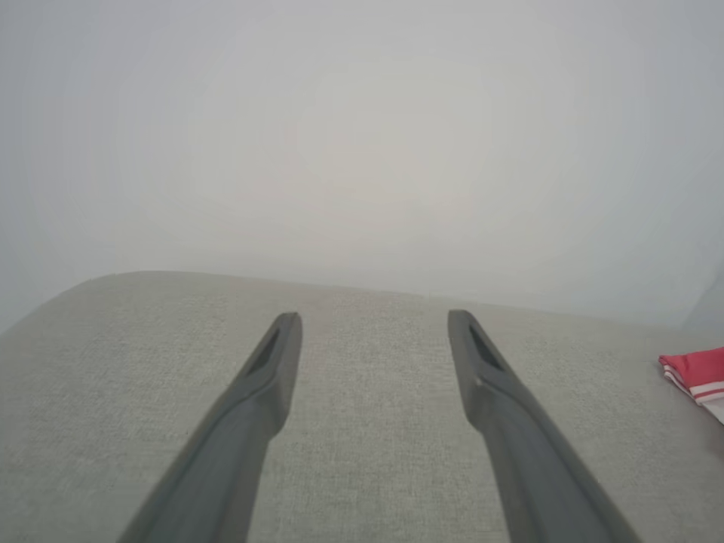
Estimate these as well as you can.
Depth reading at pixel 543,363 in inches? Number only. 11.9
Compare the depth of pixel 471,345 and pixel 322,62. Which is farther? pixel 322,62
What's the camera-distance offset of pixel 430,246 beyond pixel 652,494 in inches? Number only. 15.9
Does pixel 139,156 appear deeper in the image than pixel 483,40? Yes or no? yes
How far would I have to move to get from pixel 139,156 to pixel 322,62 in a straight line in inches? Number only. 11.8
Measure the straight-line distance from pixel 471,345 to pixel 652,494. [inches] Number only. 8.9
